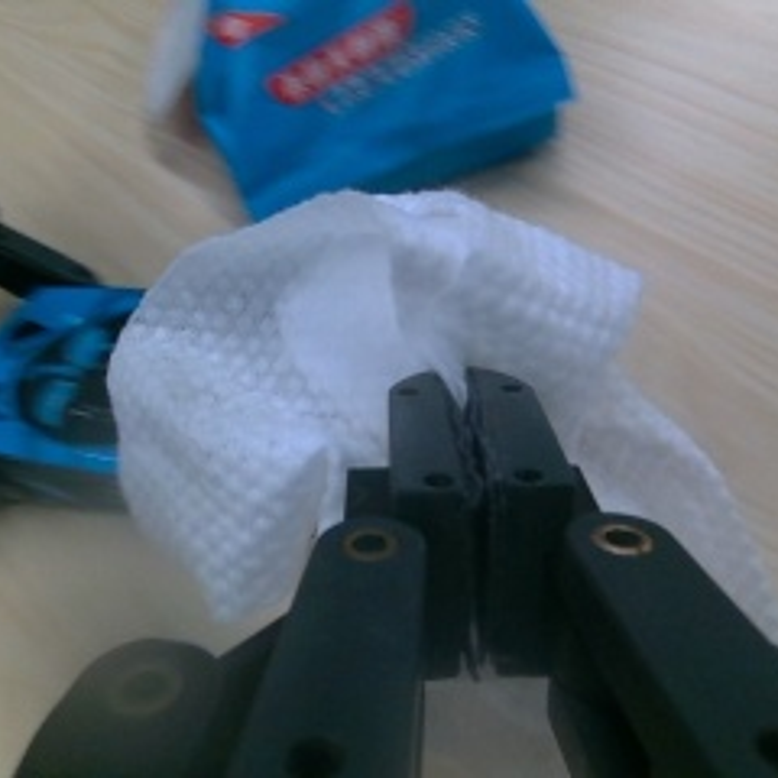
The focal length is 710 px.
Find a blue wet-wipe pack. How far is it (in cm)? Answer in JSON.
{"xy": [374, 95], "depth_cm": 21.9}
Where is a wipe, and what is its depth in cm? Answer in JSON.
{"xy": [367, 290], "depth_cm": 10.3}
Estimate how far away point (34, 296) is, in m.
0.221
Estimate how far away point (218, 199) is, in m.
0.272
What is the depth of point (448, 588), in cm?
7.1
